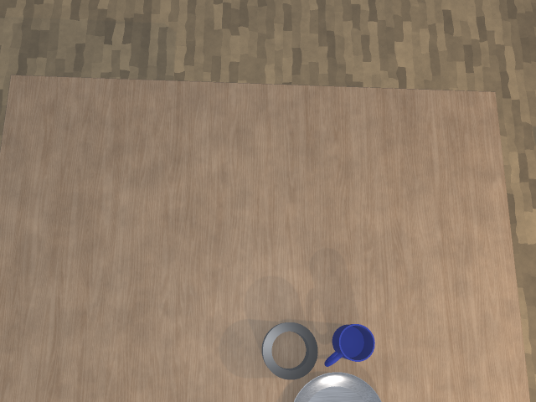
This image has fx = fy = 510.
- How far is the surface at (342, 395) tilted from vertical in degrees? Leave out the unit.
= 90
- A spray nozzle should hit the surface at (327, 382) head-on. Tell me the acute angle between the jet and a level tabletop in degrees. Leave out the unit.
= 67
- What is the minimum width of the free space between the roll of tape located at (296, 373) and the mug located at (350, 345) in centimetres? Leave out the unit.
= 2
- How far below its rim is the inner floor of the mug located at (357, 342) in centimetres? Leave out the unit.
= 7
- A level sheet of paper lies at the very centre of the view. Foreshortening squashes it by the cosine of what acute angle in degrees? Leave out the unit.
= 15
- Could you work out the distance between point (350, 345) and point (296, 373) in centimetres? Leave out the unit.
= 14
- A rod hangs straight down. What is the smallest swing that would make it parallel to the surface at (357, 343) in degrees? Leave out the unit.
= 90
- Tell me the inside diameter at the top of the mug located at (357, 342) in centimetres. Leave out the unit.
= 7
